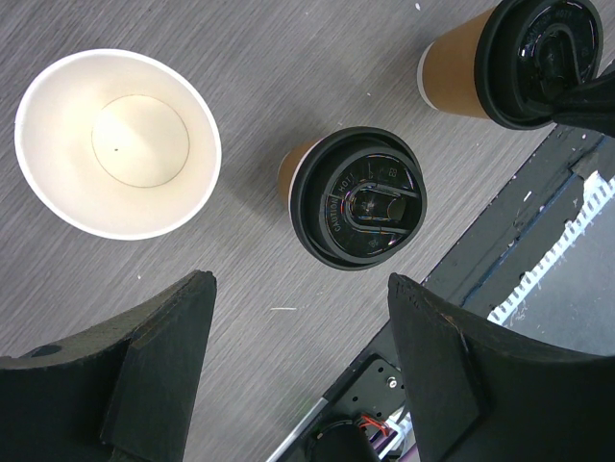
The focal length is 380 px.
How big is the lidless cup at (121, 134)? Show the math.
True size ≈ 8.6 cm
Opposite edges: (76, 227), (158, 61)
Size in pixels = √((158 − 76)² + (227 − 61)²) = 185 px
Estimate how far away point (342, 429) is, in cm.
37.4
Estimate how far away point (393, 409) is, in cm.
41.3
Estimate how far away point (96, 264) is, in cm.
28.5
